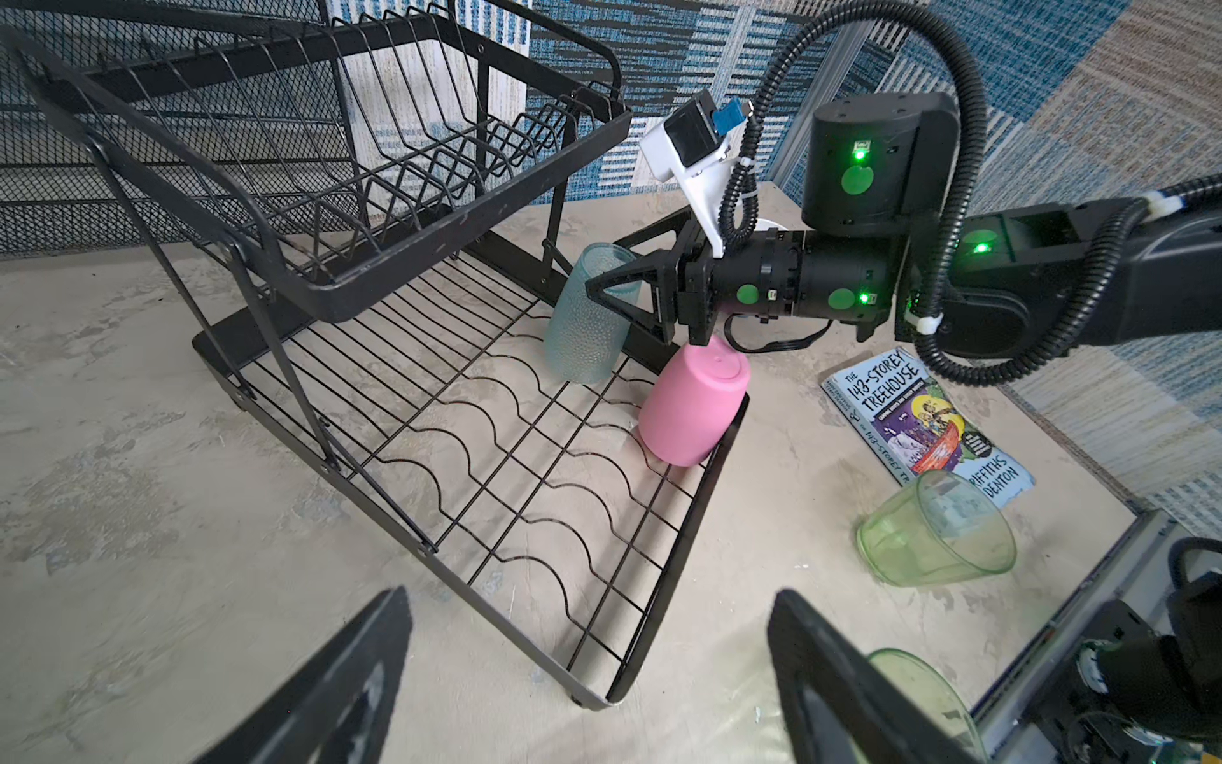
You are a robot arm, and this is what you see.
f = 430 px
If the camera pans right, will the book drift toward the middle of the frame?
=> Yes
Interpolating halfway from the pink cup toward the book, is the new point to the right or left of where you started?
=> Right
